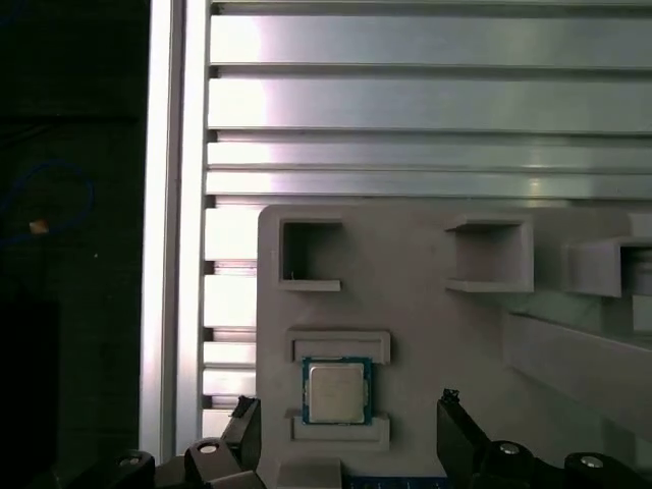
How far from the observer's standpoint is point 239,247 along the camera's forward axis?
24.0 cm

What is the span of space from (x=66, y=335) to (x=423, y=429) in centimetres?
115.5

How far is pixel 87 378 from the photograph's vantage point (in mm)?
1083

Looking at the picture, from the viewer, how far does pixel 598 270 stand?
20.1 centimetres

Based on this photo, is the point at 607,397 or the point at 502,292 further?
the point at 502,292

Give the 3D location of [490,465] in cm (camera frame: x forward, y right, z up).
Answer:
(9.5, 3.9, -5.2)

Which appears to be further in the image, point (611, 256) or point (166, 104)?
point (166, 104)

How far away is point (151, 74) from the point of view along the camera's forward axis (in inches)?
9.63

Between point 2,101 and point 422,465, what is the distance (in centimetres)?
140.9

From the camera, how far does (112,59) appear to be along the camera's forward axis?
111.1 centimetres

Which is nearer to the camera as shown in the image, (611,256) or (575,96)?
(611,256)

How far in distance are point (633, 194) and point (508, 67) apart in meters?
0.107

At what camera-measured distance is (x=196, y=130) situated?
0.242m

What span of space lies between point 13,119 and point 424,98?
4.037 feet

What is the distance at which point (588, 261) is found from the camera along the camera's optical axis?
0.209 meters

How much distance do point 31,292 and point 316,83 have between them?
3.902ft

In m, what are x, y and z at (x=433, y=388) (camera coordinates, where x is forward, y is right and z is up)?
(0.231, 0.062, -0.080)

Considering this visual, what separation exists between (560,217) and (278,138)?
17.4cm

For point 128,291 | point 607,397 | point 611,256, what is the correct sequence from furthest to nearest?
point 128,291 > point 611,256 > point 607,397

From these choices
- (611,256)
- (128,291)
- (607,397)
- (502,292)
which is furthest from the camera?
(128,291)

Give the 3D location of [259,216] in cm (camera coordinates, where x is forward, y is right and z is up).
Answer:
(23.4, -3.9, 1.9)

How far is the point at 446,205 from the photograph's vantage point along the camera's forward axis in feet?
0.783

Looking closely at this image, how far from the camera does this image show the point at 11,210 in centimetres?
110.2
